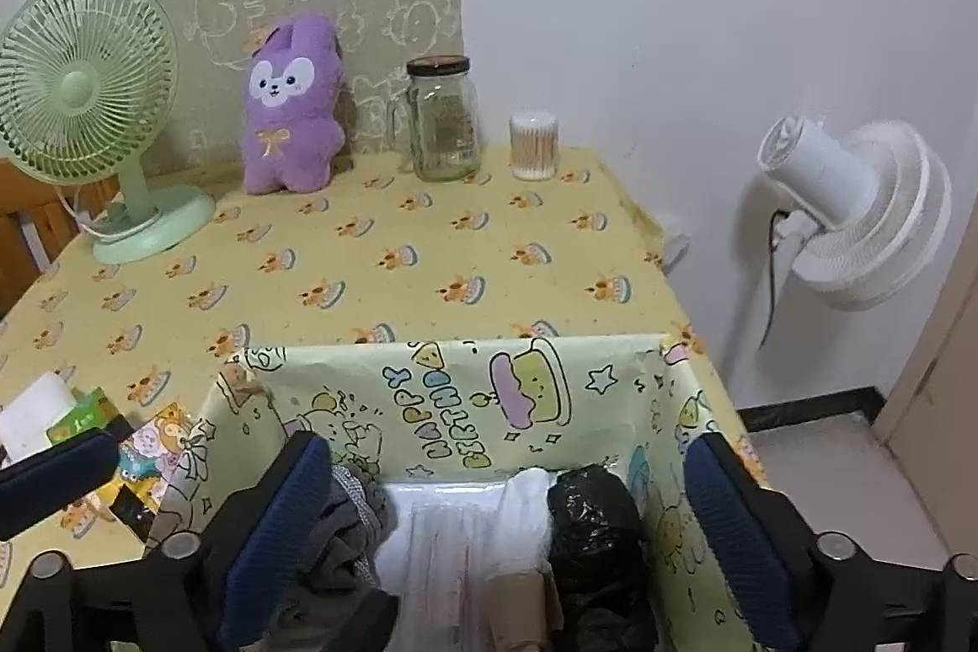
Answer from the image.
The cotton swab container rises 70 millimeters from the table.
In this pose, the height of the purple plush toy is 185 millimeters.
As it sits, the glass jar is 132 millimeters tall.
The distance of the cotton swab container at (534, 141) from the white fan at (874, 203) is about 449 millimeters.
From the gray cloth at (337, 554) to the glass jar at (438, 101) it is 477 millimeters.
